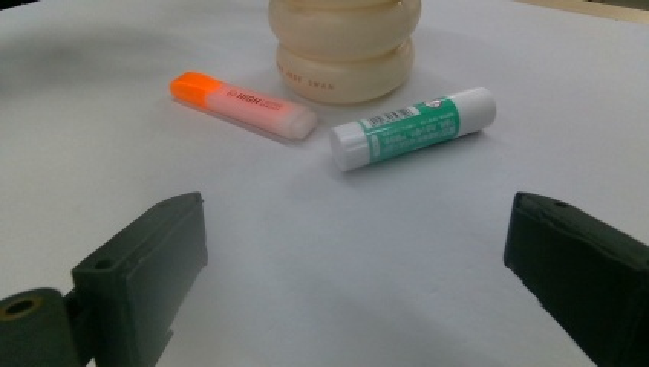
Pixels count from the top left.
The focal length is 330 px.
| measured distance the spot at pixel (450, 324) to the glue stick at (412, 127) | 10.0 centimeters |
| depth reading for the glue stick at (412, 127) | 18.0 centimeters |
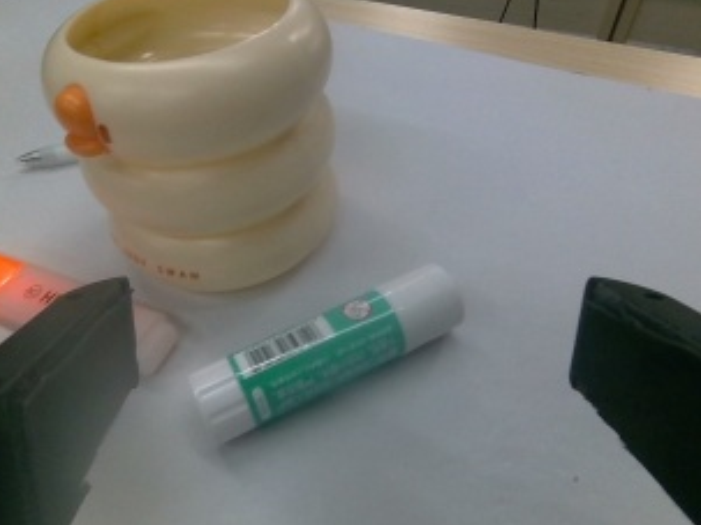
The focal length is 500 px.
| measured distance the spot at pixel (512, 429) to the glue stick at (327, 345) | 6.6 centimeters |
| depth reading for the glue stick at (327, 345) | 16.2 centimeters |
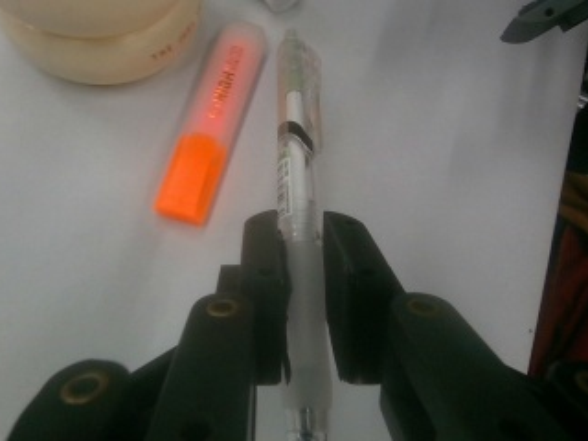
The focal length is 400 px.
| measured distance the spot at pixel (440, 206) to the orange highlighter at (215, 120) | 12.6 centimeters |
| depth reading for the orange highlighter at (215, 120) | 19.3 centimeters |
